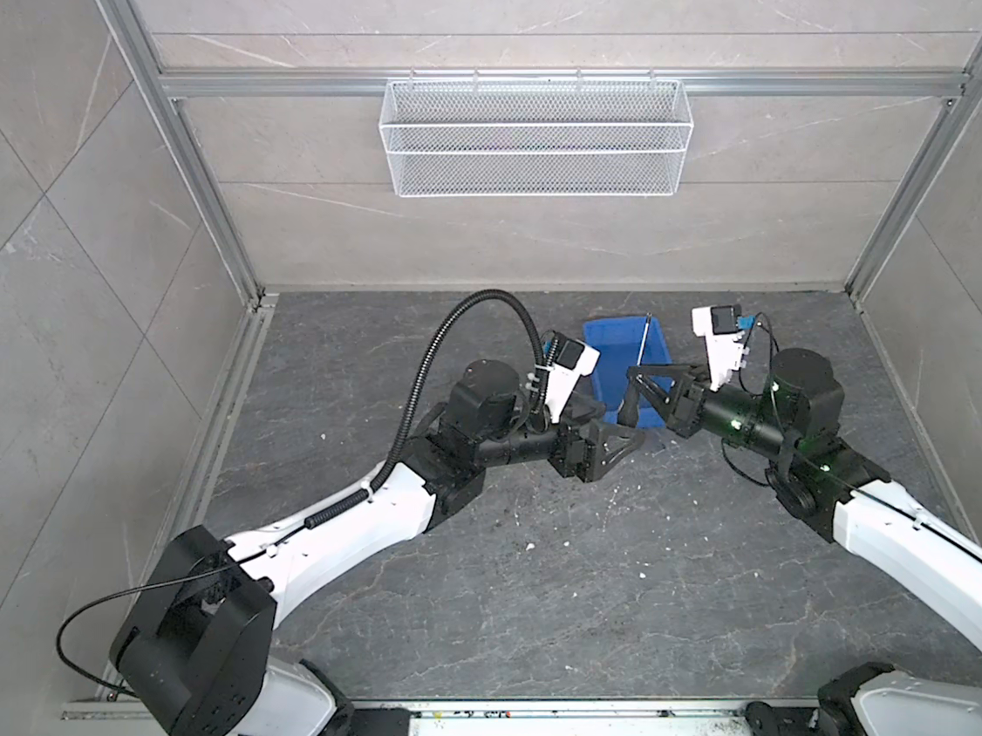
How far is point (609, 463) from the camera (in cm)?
68.8
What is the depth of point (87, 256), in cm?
81.2
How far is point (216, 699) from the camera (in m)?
0.429
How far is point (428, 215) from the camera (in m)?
1.141
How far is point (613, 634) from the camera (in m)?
0.833
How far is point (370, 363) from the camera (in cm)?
113.0
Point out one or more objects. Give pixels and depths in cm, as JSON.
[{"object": "white wire mesh basket", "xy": [629, 142], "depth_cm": 90.5}]
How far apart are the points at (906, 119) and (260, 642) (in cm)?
112.0
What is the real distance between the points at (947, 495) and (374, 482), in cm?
93.8
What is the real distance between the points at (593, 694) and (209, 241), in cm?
95.9
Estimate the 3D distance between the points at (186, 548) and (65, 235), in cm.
53.8
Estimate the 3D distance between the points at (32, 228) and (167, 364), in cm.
31.0
